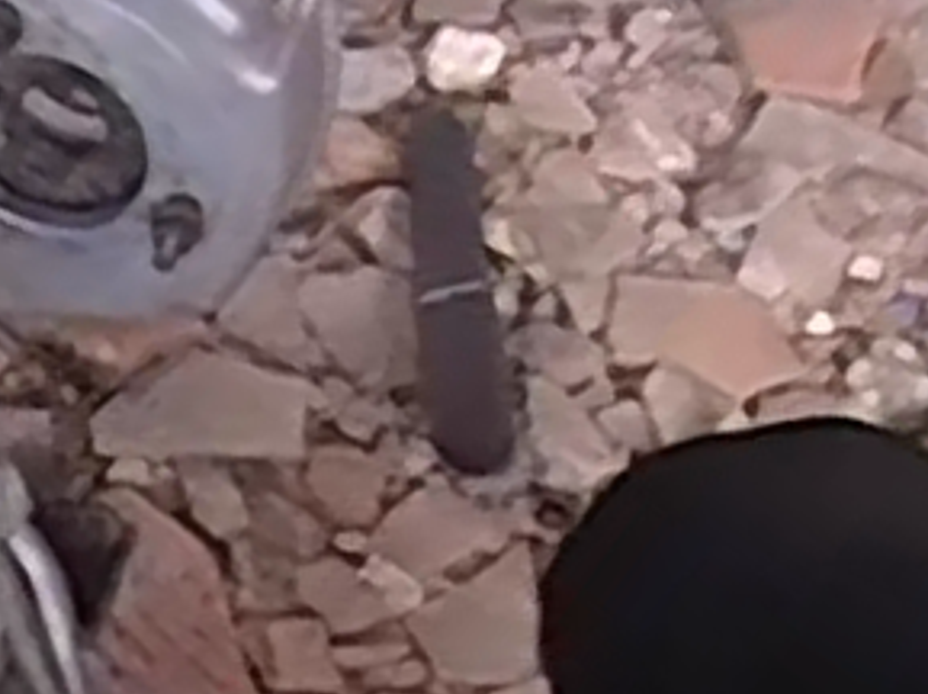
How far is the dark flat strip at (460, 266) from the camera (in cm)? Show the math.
Opposite edges: (421, 103), (483, 476)
Real size ≈ 17.0 cm
Size in the image = √((483 - 421)² + (476 - 103)²) = 378 px
Focal length ≈ 2090 px
Depth = focal length · real size / size in the image = 2090 · 17.0 / 378 = 94.0 cm
